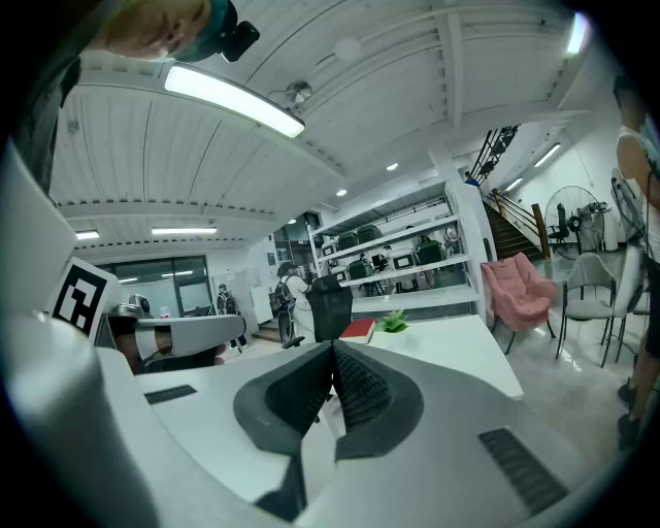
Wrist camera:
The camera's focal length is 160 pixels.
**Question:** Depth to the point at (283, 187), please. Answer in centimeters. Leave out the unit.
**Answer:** 258.0

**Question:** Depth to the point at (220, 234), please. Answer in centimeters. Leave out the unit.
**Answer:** 357.8

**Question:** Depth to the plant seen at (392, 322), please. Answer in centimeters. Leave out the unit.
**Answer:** 67.4

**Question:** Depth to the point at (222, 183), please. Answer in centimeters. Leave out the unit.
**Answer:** 191.6

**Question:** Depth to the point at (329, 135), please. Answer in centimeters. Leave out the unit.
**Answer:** 169.0

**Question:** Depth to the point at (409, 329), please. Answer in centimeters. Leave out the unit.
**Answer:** 81.4

